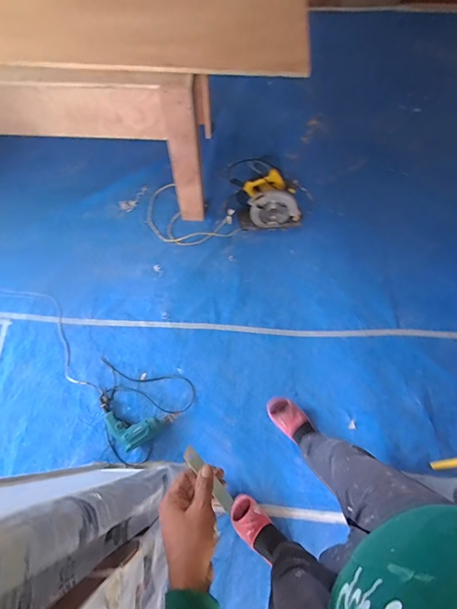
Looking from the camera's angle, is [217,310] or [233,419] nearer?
[233,419]

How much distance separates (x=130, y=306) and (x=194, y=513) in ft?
4.154

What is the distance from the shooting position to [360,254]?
175.6 centimetres

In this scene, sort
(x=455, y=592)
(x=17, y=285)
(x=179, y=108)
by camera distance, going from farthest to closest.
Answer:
(x=17, y=285)
(x=179, y=108)
(x=455, y=592)

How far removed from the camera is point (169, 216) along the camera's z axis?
5.741 ft

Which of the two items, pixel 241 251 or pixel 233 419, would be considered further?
pixel 241 251

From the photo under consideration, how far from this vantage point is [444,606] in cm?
22.3

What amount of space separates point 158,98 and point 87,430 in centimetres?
122.2

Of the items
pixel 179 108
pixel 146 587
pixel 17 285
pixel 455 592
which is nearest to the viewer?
pixel 455 592

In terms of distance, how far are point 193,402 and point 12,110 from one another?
1229 mm

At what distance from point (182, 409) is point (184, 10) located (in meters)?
1.495

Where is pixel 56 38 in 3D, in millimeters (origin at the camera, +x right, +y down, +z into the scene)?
(-604, -932, 1273)

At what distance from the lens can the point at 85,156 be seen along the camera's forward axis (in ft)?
5.809

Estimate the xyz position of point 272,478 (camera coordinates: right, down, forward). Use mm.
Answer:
(164, 647, 1351)

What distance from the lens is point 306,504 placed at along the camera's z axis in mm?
1329

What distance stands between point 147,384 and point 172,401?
0.417 ft

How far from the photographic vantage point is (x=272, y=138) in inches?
81.64

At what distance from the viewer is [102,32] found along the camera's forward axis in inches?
51.87

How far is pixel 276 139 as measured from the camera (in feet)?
6.801

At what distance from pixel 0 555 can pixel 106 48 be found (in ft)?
5.169

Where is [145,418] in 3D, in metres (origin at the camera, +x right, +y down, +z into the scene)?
(-0.320, 0.438, 1.397)

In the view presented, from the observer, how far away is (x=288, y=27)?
1313 millimetres

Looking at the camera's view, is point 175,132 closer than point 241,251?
Yes
